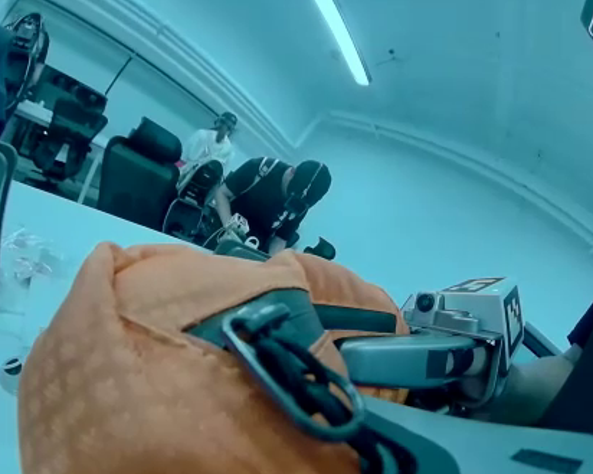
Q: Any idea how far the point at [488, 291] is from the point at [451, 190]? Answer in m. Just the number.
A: 2.49
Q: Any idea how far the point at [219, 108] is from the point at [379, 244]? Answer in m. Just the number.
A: 2.75
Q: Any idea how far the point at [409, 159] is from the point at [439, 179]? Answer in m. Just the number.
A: 0.44
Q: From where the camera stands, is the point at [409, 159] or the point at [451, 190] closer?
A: point at [451, 190]
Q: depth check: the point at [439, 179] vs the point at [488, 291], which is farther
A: point at [439, 179]
